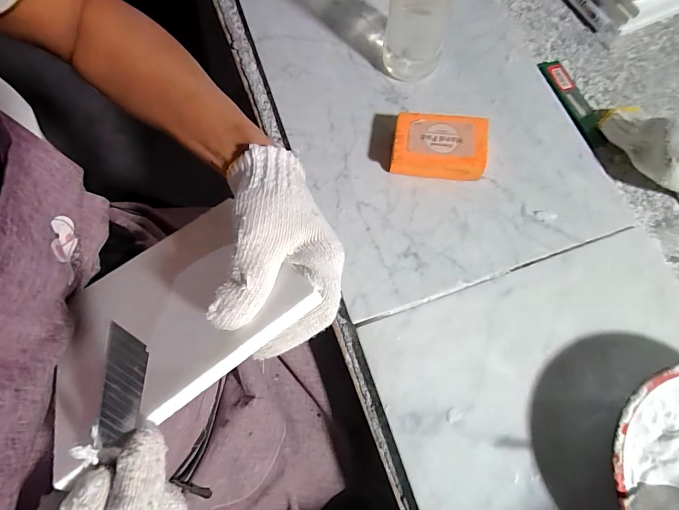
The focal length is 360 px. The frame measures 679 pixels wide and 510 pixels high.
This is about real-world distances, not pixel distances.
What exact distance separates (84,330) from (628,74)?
0.601m

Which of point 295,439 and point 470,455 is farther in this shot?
point 295,439

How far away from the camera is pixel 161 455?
167mm

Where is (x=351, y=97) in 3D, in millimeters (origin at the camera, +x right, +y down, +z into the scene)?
(14, -183, 418)

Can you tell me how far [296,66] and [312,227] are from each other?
0.961 feet

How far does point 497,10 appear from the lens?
1.484 feet

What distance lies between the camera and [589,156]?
38.8 centimetres

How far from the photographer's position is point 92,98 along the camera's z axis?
0.804 metres

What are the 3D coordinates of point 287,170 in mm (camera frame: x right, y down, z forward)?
(-34, -56, 238)

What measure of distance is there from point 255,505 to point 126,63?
1.362ft

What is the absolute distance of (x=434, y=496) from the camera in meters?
0.298

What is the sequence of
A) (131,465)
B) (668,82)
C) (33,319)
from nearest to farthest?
(131,465) → (33,319) → (668,82)

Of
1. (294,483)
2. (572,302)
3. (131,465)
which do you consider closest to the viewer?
(131,465)

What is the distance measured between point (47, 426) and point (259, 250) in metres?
0.160

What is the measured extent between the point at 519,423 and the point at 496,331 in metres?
0.079

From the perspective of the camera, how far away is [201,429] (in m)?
0.330

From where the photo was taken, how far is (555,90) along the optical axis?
41.0cm

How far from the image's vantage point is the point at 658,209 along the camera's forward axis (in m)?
0.372

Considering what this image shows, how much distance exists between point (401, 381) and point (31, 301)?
271 millimetres

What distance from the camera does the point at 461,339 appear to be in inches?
13.14

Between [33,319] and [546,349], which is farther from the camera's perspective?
[546,349]

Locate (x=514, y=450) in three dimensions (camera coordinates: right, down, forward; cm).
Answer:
(14.8, 16.5, 30.5)

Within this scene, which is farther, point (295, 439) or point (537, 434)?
point (295, 439)
